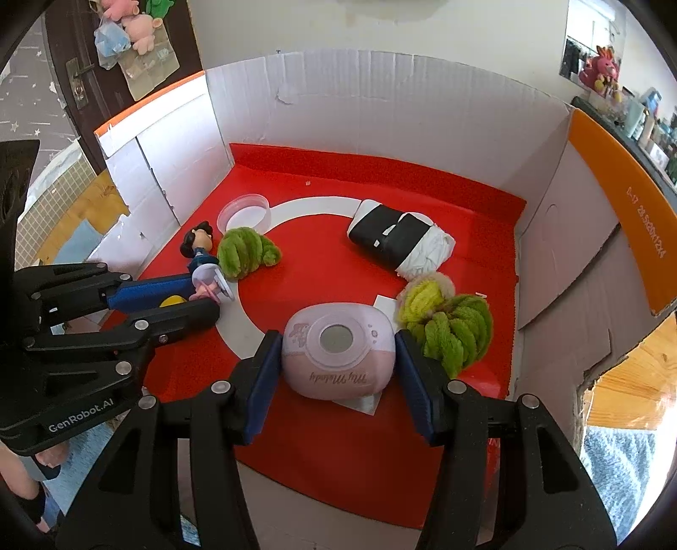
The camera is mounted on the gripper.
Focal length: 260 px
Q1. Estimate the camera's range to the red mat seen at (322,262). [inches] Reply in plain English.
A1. Close to 6.2 inches.

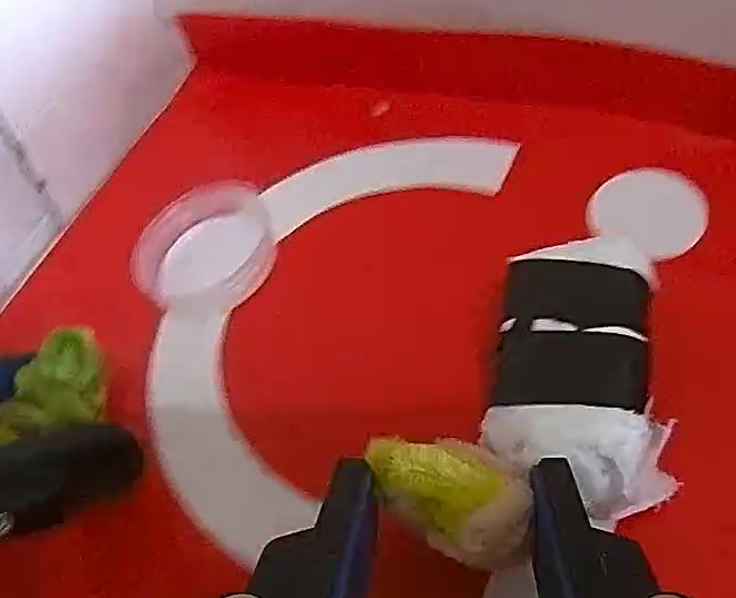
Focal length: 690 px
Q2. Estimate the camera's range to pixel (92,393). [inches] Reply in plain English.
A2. Close to 5.9 inches.

